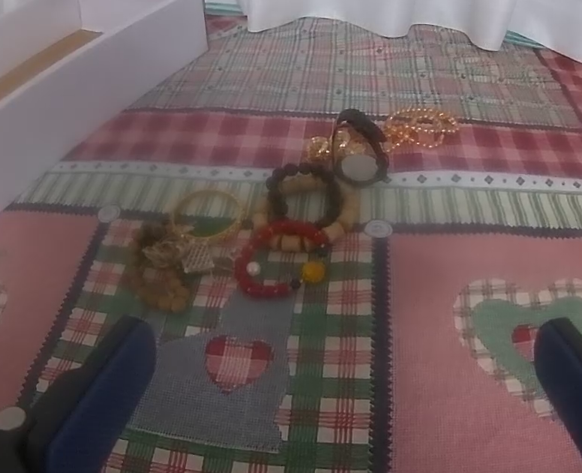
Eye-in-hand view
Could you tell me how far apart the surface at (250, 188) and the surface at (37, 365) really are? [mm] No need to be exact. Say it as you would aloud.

Two hundred forty-two millimetres.

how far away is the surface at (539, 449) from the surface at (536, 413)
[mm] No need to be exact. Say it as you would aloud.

Twenty-six millimetres.

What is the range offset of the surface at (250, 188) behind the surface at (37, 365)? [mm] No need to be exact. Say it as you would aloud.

One hundred nineteen millimetres.

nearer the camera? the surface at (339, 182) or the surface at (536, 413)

The surface at (536, 413).

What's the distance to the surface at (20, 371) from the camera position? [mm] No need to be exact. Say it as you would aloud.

Two hundred ninety-five millimetres.

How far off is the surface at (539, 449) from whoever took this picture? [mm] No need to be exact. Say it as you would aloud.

Two hundred forty-three millimetres.

